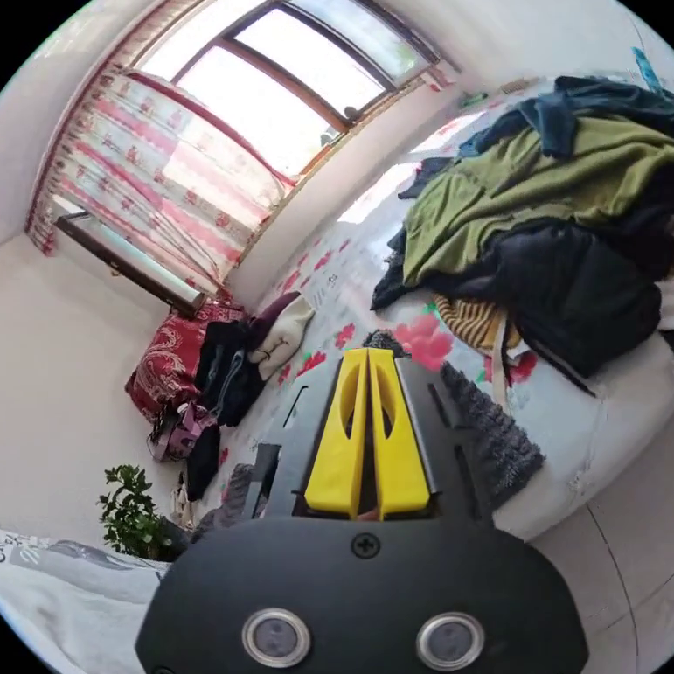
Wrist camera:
Query: Tell me how far into the scene the spot at column 314, row 300 sits, measured from the camera.
A) 47.3 inches
B) 101.7 inches
Result: A
Query: Please tell me the depth of the spot at column 244, row 543 as seen from the camera.
A) 1.7 inches
B) 1.1 inches
Result: A
Query: What's the depth of the spot at column 161, row 183 in this frame?
A) 62.3 inches
B) 39.3 inches
Result: A
Query: What distance separates the spot at column 244, row 543 from the spot at column 161, row 183?
A) 145.1 inches
B) 100.3 inches
C) 69.4 inches
Result: B
Query: How far off is the spot at column 500, row 175 from whoever took this picture?
A) 14.8 inches
B) 29.6 inches
Result: A
Query: Check whether the spot at column 420, row 173 lies at a greater depth than the spot at column 388, row 199.
A) Yes
B) No
Result: B
